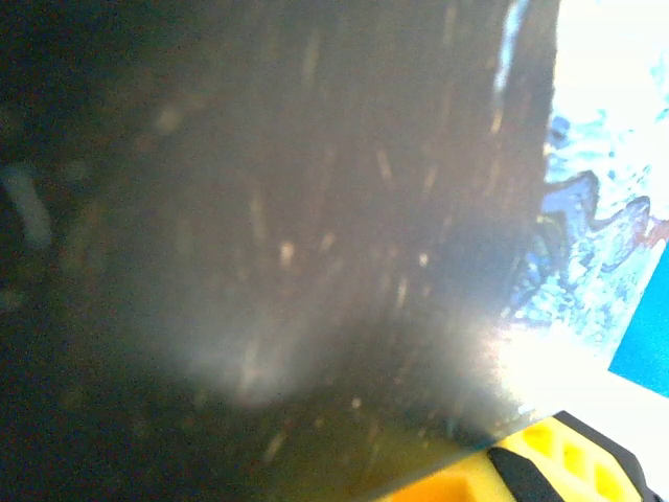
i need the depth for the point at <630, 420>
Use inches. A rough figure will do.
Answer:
Approx. 21 inches
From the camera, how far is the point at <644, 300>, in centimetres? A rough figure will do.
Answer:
Approx. 50 centimetres
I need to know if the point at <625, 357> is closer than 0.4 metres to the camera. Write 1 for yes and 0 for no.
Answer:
0
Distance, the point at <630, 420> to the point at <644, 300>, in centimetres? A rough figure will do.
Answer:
Approx. 16 centimetres
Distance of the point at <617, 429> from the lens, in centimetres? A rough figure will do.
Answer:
Approx. 53 centimetres
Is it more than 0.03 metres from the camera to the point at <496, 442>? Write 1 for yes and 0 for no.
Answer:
1
